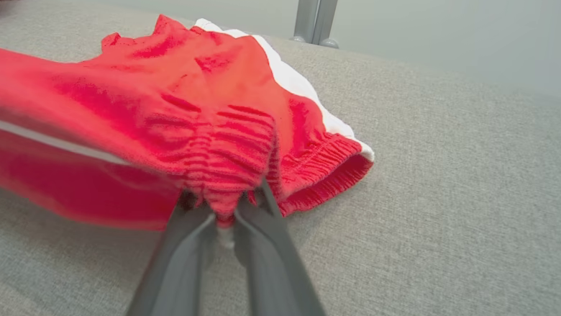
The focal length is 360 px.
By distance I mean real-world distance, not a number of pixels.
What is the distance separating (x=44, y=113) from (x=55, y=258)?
10.8cm

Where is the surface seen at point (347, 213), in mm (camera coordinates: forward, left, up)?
(227, -39, -33)

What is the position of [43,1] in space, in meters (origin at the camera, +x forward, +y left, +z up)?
(0.412, 0.317, 0.212)

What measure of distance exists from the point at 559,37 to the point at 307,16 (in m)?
0.380

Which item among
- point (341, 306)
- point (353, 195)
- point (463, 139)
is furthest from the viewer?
point (463, 139)

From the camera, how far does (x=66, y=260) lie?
18.0cm

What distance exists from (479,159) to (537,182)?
1.51 inches

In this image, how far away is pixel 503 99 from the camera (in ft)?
1.199

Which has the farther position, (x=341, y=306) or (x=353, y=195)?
(x=353, y=195)

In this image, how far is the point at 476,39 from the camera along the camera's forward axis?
620mm

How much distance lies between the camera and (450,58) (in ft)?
2.130

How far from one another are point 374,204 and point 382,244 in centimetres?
2.8

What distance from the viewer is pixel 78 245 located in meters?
0.186

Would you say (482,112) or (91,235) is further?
(482,112)

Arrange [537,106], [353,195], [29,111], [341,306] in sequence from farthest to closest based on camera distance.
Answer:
[537,106] → [353,195] → [341,306] → [29,111]

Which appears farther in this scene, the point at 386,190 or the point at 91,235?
the point at 386,190

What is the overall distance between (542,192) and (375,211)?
0.125m

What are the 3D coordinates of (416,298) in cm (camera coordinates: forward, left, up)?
(19.8, -6.7, -7.1)

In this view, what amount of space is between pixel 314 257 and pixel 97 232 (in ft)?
0.407

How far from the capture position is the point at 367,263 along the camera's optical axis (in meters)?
0.207

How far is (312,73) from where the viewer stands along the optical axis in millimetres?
342

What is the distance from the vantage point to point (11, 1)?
15.74 inches

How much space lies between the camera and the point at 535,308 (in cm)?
20.8
